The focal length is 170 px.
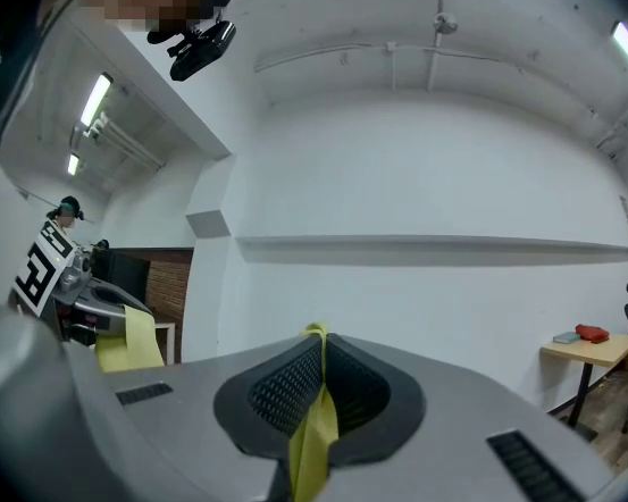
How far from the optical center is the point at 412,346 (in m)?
0.811

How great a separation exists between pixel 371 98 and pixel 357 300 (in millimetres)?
1744

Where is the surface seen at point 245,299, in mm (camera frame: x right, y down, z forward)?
(-510, 356, 1214)

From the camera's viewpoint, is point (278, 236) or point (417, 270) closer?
point (417, 270)

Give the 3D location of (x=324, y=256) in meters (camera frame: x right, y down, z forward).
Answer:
(0.067, 0.033, 1.117)

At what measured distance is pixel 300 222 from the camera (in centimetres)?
104.3

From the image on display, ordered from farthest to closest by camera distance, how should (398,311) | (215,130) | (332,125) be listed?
1. (332,125)
2. (215,130)
3. (398,311)

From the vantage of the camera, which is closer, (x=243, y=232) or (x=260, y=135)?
(x=243, y=232)

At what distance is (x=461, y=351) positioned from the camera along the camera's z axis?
704mm

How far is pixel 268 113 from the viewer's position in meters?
1.548

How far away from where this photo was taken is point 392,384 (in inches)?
2.13

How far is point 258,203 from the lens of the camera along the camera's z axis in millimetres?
1188

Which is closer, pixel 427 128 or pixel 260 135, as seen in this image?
pixel 427 128

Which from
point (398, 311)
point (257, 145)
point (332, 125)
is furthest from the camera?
point (257, 145)

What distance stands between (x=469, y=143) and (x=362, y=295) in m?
1.364

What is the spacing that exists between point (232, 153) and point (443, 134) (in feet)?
5.352

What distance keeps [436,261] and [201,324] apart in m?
1.608

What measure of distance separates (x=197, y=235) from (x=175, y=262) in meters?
0.700

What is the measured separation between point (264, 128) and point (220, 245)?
120.2cm

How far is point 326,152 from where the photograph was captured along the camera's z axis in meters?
1.144

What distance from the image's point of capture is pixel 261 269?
123.6 cm

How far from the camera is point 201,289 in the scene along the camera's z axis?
1120 millimetres

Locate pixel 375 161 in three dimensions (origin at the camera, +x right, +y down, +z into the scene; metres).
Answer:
(0.395, -0.591, 1.013)
